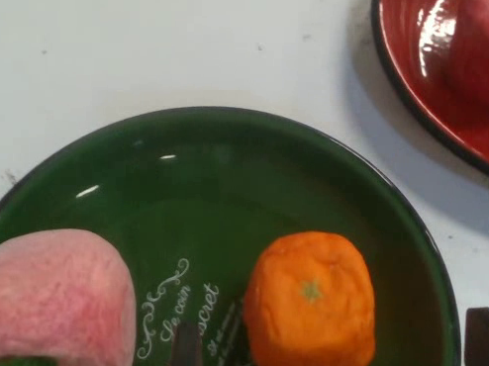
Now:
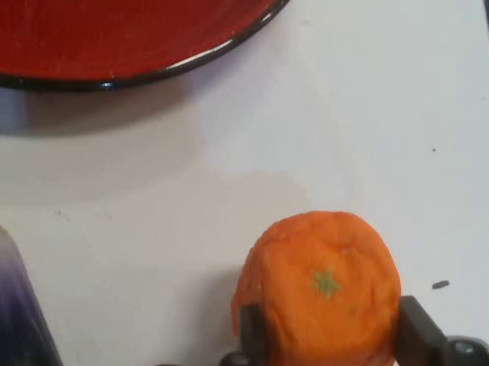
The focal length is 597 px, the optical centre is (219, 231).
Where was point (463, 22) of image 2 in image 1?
out of view
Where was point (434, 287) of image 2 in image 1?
out of view
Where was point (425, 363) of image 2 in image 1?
on the gripper
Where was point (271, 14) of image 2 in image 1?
out of view
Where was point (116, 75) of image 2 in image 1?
out of view
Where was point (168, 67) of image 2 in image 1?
out of view
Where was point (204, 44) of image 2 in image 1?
out of view
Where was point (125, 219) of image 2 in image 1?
out of view
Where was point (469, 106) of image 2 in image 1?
out of view
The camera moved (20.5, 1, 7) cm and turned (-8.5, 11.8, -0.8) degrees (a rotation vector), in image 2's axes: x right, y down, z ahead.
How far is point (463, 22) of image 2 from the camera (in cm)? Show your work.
Same point in image 1: out of view, so can't triangulate
Depth ~ 31.4 cm
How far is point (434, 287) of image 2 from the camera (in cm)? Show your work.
Same point in image 1: out of view, so can't triangulate
Depth ~ 26.6 cm
